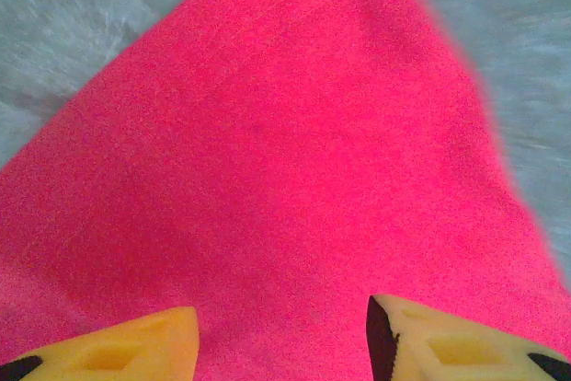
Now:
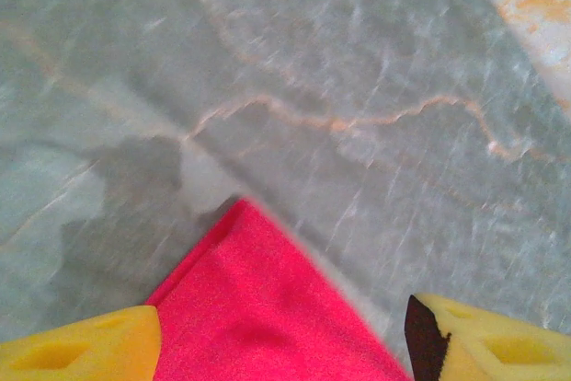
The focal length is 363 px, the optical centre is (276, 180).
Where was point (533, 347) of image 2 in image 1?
on the gripper
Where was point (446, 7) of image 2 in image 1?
out of view
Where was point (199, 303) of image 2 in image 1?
[181, 132]
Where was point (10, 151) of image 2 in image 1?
out of view
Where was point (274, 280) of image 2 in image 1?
[277, 102]
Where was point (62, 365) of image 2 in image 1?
on the gripper
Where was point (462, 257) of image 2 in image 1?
[501, 83]
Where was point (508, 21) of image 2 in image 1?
out of view
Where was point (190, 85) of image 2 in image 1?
out of view
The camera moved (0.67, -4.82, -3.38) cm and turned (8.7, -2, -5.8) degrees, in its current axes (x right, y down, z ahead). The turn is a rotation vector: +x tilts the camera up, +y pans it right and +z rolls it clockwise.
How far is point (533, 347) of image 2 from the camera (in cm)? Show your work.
In image 1: it moves with the camera, so can't triangulate
Depth ≈ 6.7 cm
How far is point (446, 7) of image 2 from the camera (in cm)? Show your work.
In image 1: out of view, so can't triangulate
Depth ≈ 17.6 cm
